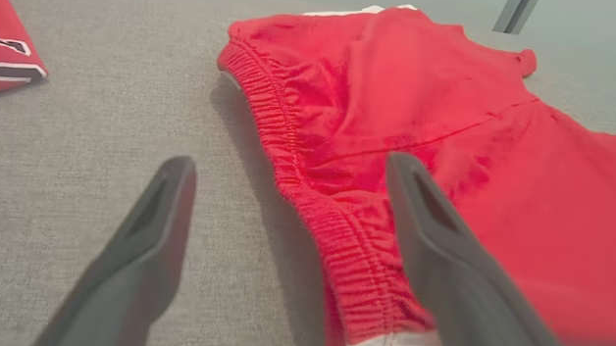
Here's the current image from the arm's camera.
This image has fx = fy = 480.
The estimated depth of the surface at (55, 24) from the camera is 11.4 inches.
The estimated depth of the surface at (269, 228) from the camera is 8.5 inches.
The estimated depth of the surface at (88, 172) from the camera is 8.3 inches.
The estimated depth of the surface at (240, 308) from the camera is 7.4 inches.
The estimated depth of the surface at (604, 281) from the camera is 9.3 inches.
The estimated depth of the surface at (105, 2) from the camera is 13.1 inches.
